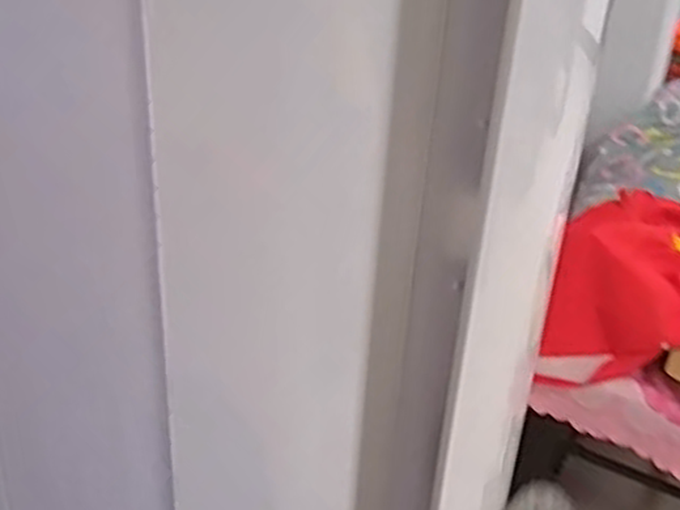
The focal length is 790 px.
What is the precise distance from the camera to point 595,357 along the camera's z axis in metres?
1.562

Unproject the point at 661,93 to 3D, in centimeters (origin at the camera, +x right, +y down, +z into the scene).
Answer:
(97.0, -49.9, 253.5)

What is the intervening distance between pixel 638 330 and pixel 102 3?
5.053ft

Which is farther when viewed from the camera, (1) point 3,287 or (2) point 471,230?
(2) point 471,230

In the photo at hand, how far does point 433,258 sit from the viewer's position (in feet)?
0.796

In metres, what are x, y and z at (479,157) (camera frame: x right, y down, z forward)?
(0.038, -0.027, 0.225)

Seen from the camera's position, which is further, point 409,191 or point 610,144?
point 610,144

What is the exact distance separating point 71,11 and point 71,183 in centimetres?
4.3

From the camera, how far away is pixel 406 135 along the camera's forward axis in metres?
0.224

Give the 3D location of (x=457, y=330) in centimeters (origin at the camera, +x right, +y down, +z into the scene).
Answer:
(3.5, 2.3, 25.2)

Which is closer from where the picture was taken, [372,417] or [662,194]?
[372,417]

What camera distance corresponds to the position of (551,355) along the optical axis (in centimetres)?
165.8

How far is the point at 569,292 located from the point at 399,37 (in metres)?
1.506

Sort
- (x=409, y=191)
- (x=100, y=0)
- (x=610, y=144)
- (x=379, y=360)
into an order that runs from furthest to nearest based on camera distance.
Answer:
(x=610, y=144)
(x=379, y=360)
(x=409, y=191)
(x=100, y=0)

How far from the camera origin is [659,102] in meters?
2.498

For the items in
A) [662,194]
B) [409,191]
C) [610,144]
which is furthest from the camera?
[610,144]

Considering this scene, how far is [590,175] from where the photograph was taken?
2.296 metres

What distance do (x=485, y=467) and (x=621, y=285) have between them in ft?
4.321

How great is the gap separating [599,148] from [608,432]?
42.43 inches

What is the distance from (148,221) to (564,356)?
1.525 metres

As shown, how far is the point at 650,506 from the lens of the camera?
1.969 meters

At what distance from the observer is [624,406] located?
59.65 inches

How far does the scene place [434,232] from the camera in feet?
0.785
